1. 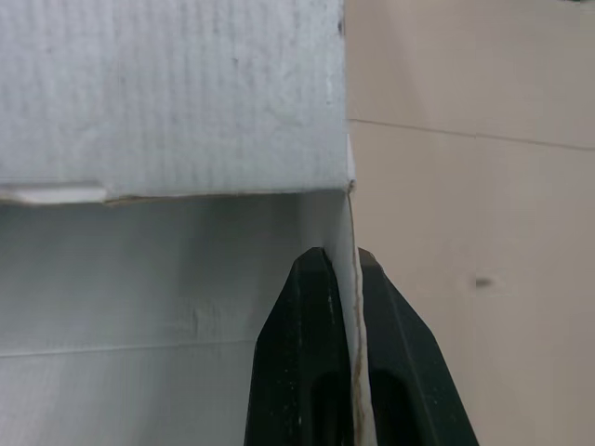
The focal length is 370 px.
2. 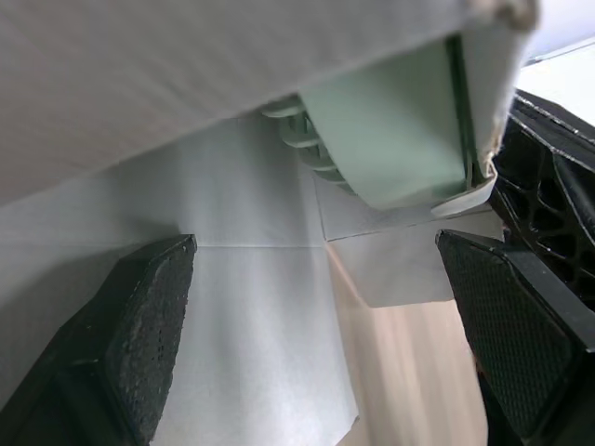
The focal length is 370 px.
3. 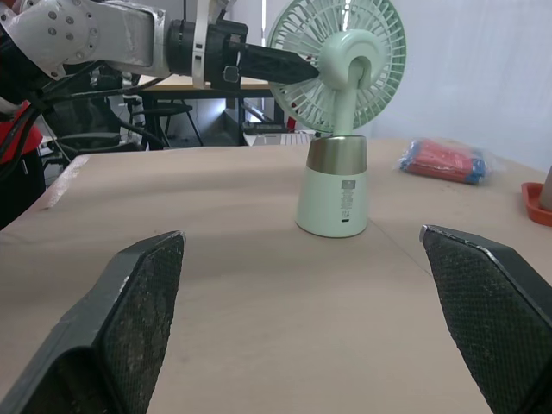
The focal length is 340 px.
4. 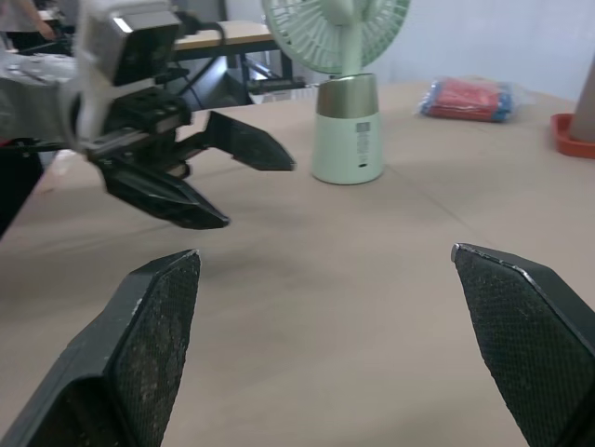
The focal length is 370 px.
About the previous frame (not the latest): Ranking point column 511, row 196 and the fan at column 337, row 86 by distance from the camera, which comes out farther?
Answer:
Point column 511, row 196.
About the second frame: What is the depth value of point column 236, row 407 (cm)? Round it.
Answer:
11 centimeters.
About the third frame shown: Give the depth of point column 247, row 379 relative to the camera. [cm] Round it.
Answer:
19 centimeters.
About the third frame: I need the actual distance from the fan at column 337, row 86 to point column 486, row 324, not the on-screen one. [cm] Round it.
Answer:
27 centimeters.
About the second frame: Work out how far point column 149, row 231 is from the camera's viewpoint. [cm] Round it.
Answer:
9 centimeters.
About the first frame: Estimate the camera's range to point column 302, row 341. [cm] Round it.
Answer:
6 centimeters.
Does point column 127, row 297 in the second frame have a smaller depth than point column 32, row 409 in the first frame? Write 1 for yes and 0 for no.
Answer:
1
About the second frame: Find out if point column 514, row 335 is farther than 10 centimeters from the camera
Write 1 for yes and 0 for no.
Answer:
0
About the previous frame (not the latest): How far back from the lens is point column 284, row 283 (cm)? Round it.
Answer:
28 centimeters.
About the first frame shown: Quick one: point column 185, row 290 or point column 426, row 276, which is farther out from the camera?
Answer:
Point column 426, row 276.
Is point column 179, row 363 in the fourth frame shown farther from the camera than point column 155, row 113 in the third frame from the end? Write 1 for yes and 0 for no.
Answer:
1
